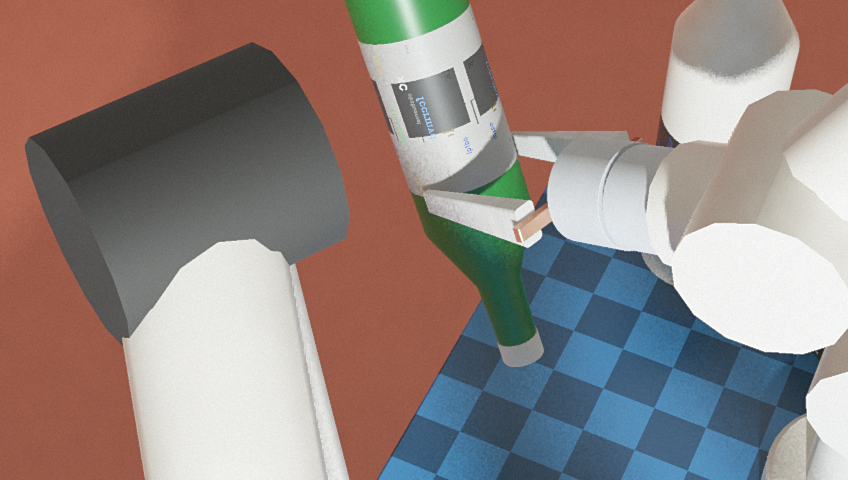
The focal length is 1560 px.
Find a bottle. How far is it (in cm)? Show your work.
Pixel: (451, 143)
Endpoints: (410, 191), (516, 155)
Size in pixels = sqrt((516 - 410)^2 + (191 - 155)^2) = 112 px
True size ≈ 7.4 cm
Distance = focal length * true size / size in pixels = 1560 * 7.4 / 112 = 103.1 cm
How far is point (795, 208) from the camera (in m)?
0.794
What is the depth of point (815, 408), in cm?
97.4
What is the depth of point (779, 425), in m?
1.166
